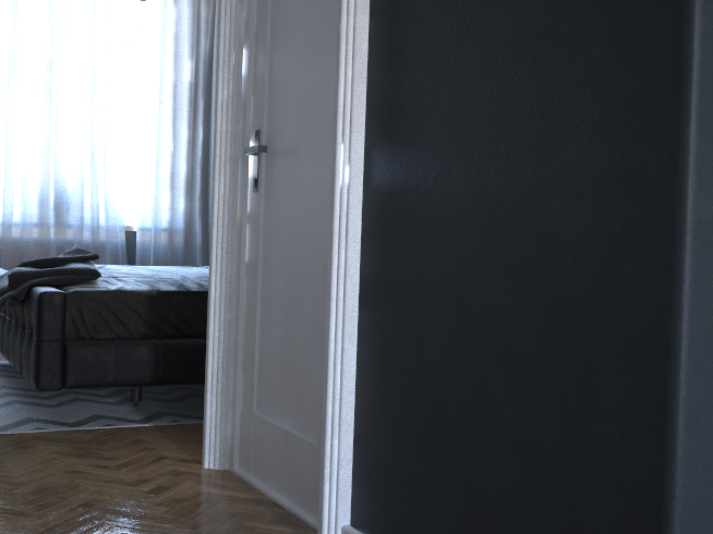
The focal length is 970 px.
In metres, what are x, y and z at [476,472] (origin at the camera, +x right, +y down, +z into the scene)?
(0.25, 0.43, 2.03)

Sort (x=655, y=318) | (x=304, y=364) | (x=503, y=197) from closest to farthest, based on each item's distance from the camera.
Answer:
(x=655, y=318) < (x=503, y=197) < (x=304, y=364)

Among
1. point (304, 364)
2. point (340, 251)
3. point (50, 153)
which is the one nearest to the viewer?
point (340, 251)

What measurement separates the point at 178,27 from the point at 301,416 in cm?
468

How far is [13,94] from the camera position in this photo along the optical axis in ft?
21.0

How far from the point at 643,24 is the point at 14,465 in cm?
259

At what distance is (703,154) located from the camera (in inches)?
60.9

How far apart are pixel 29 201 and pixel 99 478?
375 centimetres

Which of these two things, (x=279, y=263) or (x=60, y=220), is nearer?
(x=279, y=263)

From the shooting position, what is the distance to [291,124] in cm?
300

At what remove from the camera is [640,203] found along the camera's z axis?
162 centimetres

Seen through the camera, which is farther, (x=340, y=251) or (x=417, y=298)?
(x=340, y=251)

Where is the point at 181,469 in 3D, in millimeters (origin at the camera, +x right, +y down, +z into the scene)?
(-606, 699, 3352)

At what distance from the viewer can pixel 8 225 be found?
6.41 m

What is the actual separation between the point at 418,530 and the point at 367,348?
18.6 inches

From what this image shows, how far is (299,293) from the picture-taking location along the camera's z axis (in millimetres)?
2928

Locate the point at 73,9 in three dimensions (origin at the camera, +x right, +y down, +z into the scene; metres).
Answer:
(-1.95, -1.78, 6.59)

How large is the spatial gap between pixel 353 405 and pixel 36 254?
4597 mm

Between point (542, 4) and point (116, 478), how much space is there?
2.13 m

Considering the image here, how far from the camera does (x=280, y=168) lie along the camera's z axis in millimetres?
3076

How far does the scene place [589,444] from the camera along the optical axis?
5.67ft

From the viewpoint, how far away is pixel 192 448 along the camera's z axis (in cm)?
367

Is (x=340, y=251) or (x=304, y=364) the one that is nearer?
(x=340, y=251)
